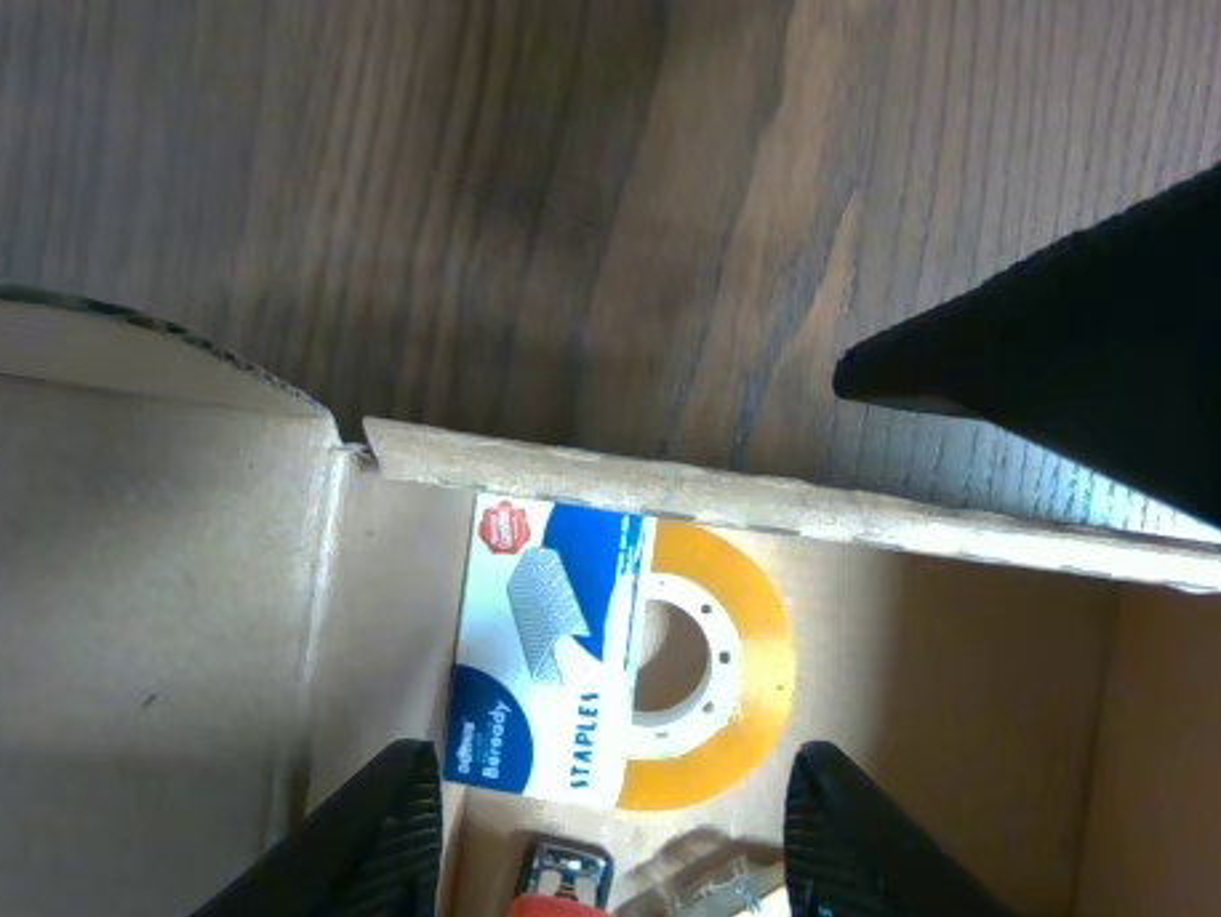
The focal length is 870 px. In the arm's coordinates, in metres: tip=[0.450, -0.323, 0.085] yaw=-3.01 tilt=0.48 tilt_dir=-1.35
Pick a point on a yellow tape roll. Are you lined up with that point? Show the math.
Yellow tape roll: at (667, 785)
Going straight down, the gripper lands at: (613, 686)
Error right in the picture: about 0.010 m
Error up in the picture: about -0.023 m
Picture right, in the arm's axes = (cos(yaw), sin(yaw)) = (cos(-3.01), sin(-3.01)) = (-0.991, -0.131)
Picture up, in the arm's axes = (-sin(yaw), cos(yaw)) = (0.131, -0.991)
Move = error right * picture right + error up * picture up = 0.010 * (-0.991, -0.131) + (-0.023) * (0.131, -0.991) = (-0.013, 0.021) m
Goal = tip + move = (0.450, -0.323) + (-0.013, 0.021) = (0.437, -0.302) m
Distance to move = sqrt((-0.013)^2 + 0.021^2) = 0.025 m
Lined up (within 0.02 m)? 0.025 >= 0.02, so no
